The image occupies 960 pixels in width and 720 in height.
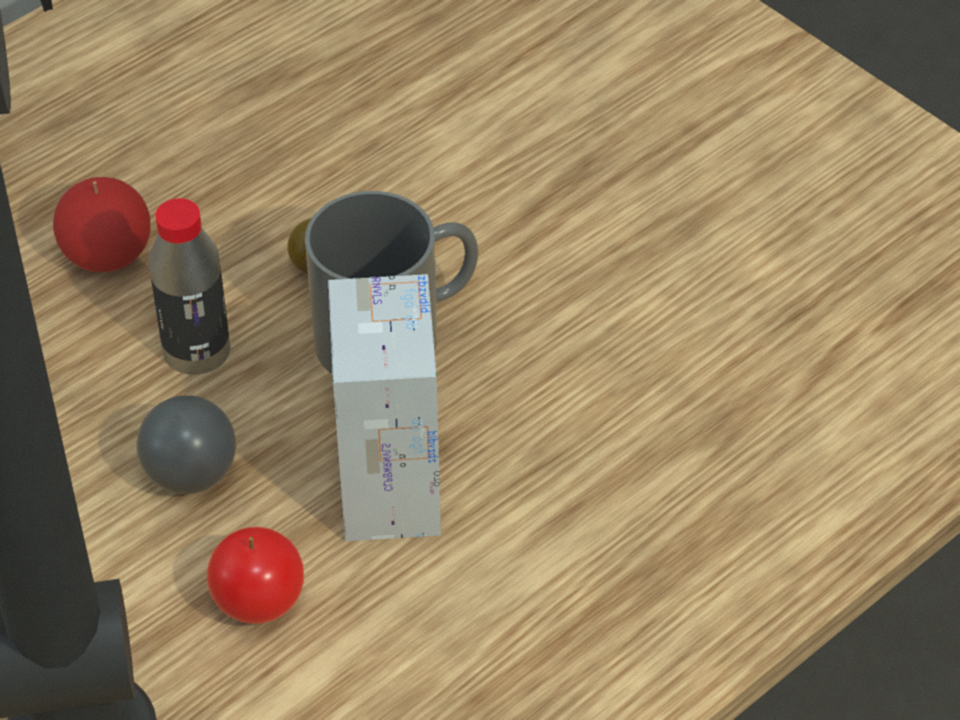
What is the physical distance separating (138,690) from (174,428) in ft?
0.62

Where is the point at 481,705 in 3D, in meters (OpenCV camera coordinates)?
(0.001, 0.218, 1.513)

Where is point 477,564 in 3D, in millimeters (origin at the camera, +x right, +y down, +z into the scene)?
(-2, 135, 1586)

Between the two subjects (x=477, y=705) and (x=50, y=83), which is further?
(x=50, y=83)

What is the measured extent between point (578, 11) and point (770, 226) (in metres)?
0.28

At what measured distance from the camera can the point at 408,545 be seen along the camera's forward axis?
1.60m

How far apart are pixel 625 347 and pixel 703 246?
117mm

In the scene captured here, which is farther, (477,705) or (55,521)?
(477,705)

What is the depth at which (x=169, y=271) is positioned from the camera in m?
1.62

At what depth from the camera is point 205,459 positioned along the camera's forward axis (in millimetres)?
1583

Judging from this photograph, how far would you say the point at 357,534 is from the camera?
1593 millimetres

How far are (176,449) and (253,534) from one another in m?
0.09

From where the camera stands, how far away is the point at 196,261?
5.318ft

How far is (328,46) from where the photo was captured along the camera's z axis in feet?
6.32

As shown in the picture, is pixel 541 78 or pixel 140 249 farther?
pixel 541 78

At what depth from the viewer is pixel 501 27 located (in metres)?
1.94

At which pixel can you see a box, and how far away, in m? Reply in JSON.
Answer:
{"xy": [385, 406], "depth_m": 1.496}

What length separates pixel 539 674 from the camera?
5.014 ft

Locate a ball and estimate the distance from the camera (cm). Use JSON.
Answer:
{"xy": [186, 444], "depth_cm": 157.8}
